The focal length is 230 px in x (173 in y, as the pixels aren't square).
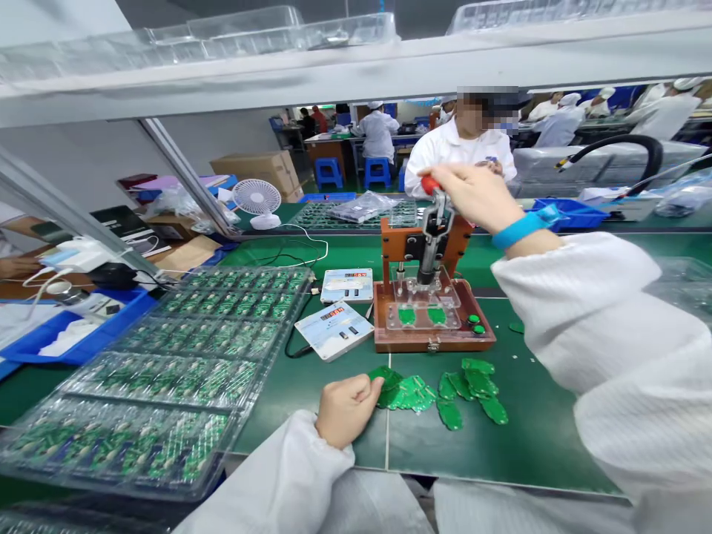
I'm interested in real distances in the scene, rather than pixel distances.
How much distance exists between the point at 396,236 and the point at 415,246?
3.7 centimetres

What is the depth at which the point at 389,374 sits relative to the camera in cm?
38.7

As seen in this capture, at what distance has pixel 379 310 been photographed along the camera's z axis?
43.1 cm

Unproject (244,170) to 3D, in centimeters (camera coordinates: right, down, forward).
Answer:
(-87.0, -100.9, 187.1)

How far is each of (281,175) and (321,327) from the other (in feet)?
6.70

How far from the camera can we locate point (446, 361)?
0.40m

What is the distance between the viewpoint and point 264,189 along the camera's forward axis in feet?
2.70

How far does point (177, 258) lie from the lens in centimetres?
81.2

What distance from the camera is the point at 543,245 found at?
205 mm

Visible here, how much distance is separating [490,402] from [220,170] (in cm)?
238.5

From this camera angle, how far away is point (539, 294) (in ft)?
0.65

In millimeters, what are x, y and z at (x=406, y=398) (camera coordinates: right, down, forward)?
(78, 266, 349)

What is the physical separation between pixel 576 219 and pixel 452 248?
0.71m

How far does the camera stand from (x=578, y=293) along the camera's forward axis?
17.3 cm

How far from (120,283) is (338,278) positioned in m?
0.48

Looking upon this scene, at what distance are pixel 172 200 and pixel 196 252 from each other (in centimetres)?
25.5

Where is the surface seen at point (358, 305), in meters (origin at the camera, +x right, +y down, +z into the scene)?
(0.007, 0.113, 0.516)

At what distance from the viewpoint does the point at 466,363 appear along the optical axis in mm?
389
